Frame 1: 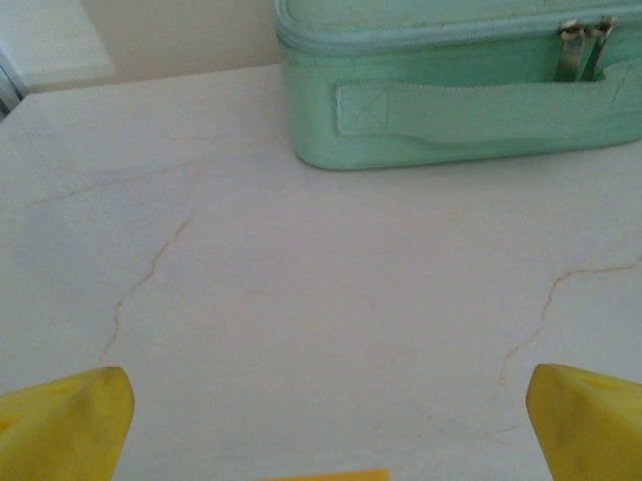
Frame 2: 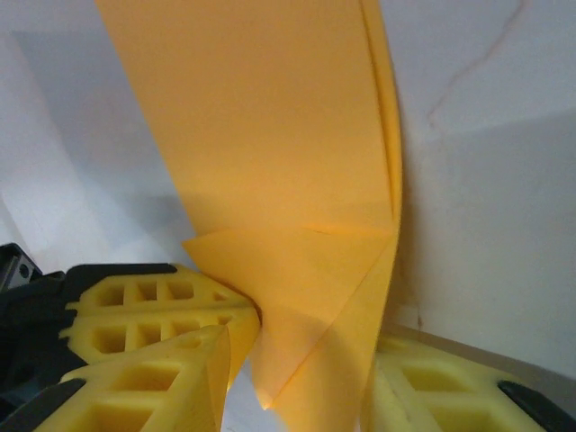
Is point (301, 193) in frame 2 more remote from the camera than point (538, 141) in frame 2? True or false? True
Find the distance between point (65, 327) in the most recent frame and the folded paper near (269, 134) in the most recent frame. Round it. Just about 4 inches.
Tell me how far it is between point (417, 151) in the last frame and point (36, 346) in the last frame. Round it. roughly 5 inches
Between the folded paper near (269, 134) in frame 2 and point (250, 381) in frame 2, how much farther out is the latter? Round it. 3 inches farther.
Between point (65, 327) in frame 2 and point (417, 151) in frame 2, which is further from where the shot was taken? Point (65, 327) in frame 2, it's more distant.
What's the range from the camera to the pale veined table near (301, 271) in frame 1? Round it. It's about 8 inches away.
